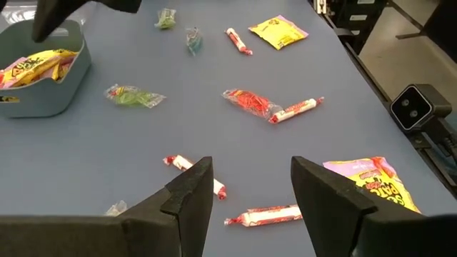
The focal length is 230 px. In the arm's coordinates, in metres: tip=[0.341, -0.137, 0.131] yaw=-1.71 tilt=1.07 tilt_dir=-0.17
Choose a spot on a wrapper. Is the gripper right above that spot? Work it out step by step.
Wrapper: pixel (270, 215)
Where the gripper would land: (234, 248)
Error right in the image ≈ 0.034 m
Error up in the image ≈ 0.027 m
Image right, in the arm's axes = (cos(yaw), sin(yaw)) = (cos(-1.71), sin(-1.71)) = (-0.139, -0.990)
Image up, in the arm's axes = (-sin(yaw), cos(yaw)) = (0.990, -0.139)
Move = error right × image right + error up × image up = 0.034 × (-0.139, -0.990) + 0.027 × (0.990, -0.139) = (0.022, -0.037) m
Target = tip + move = (0.341, -0.137) + (0.022, -0.037) = (0.363, -0.174) m
Length of the move = √(0.022² + (-0.037)²) = 0.043 m
Lined up (within 0.02 m)? 0.043 ≥ 0.02, so no
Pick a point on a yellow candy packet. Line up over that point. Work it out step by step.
Yellow candy packet: pixel (278, 31)
Where the gripper would land: (234, 248)
Error right in the image ≈ 0.086 m
Error up in the image ≈ 0.366 m
Image right, in the arm's axes = (cos(yaw), sin(yaw)) = (cos(-1.71), sin(-1.71)) = (-0.139, -0.990)
Image up, in the arm's axes = (-sin(yaw), cos(yaw)) = (0.990, -0.139)
Move = error right × image right + error up × image up = 0.086 × (-0.139, -0.990) + 0.366 × (0.990, -0.139) = (0.350, -0.136) m
Target = tip + move = (0.341, -0.137) + (0.350, -0.136) = (0.691, -0.273) m
Length of the move = √(0.350² + (-0.136)²) = 0.375 m
Already lined up (within 0.02 m)? 0.375 ≥ 0.02, so no
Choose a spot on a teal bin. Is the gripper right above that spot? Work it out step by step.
Teal bin: pixel (40, 99)
Where the gripper would land: (234, 248)
Error right in the image ≈ -0.233 m
Error up in the image ≈ 0.152 m
Image right, in the arm's axes = (cos(yaw), sin(yaw)) = (cos(-1.71), sin(-1.71)) = (-0.139, -0.990)
Image up, in the arm's axes = (-sin(yaw), cos(yaw)) = (0.990, -0.139)
Move = error right × image right + error up × image up = -0.233 × (-0.139, -0.990) + 0.152 × (0.990, -0.139) = (0.183, 0.210) m
Target = tip + move = (0.341, -0.137) + (0.183, 0.210) = (0.524, 0.073) m
Length of the move = √(0.183² + 0.210²) = 0.279 m
Lined up (within 0.02 m)? 0.279 ≥ 0.02, so no
